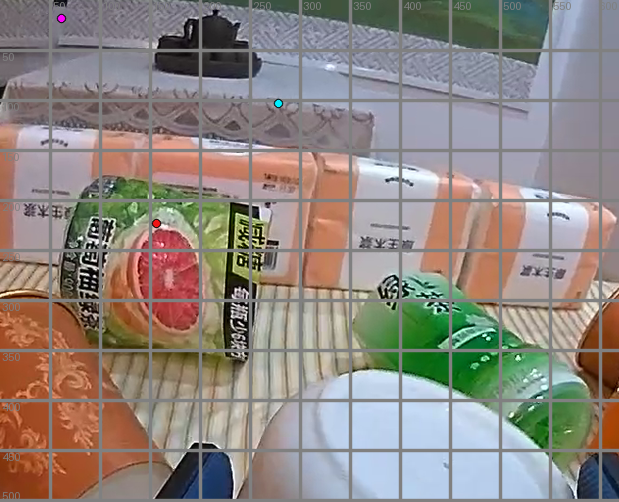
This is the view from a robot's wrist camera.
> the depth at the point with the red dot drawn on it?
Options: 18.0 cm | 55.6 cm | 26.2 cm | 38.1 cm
26.2 cm
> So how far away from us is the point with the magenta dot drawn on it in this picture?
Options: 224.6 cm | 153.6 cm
153.6 cm
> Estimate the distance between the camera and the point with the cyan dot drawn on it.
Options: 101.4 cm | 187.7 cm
101.4 cm
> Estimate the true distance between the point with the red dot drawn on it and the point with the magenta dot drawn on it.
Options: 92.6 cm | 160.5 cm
160.5 cm
